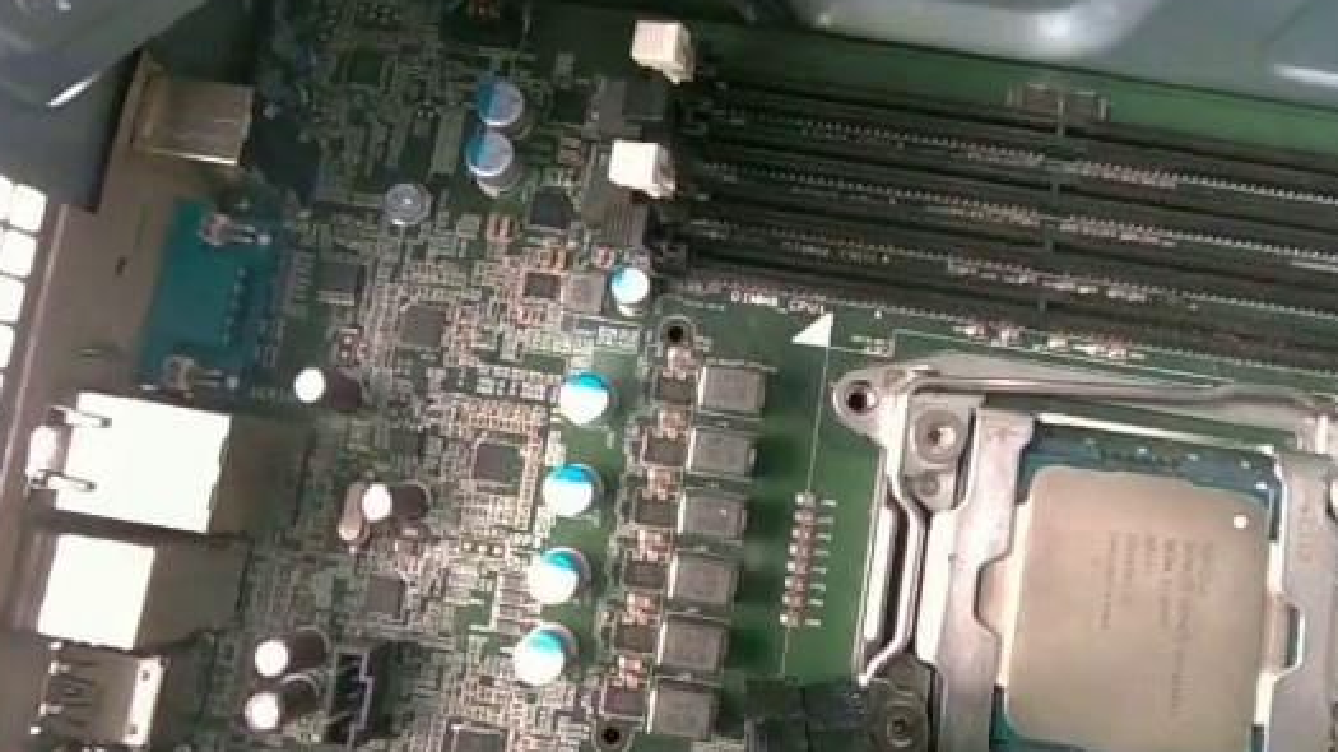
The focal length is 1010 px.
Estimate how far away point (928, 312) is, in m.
0.173
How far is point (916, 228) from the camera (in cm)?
17.5
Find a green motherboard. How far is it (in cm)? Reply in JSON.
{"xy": [416, 225], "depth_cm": 17.6}
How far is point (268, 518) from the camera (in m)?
0.166
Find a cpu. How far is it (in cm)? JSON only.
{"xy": [1127, 585], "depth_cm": 15.9}
